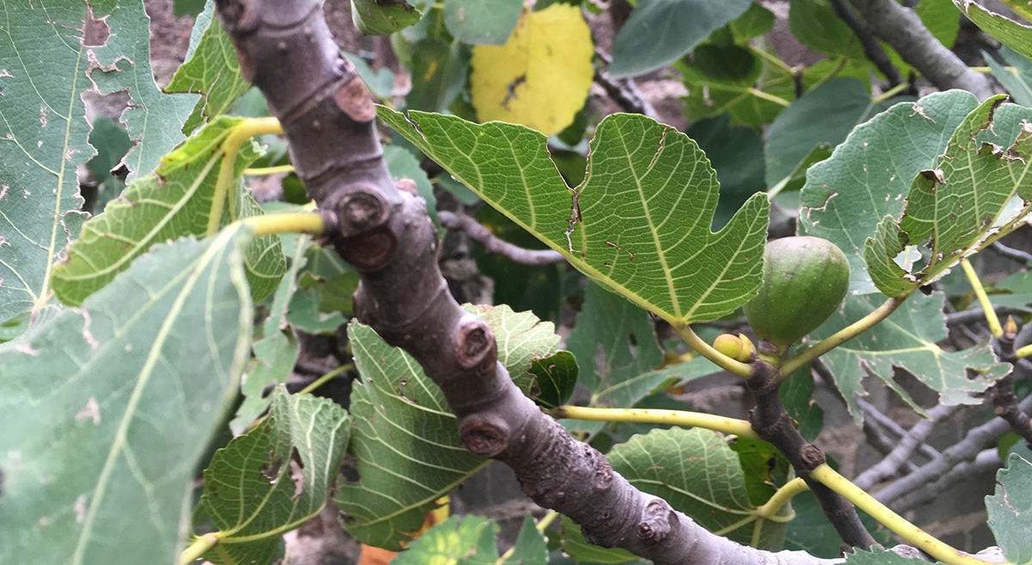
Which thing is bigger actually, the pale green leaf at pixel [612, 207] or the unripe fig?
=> pale green leaf
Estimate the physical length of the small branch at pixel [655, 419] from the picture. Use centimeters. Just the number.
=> 7.5
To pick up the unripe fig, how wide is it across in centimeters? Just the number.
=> 2.8
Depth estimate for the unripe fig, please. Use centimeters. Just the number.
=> 27.4
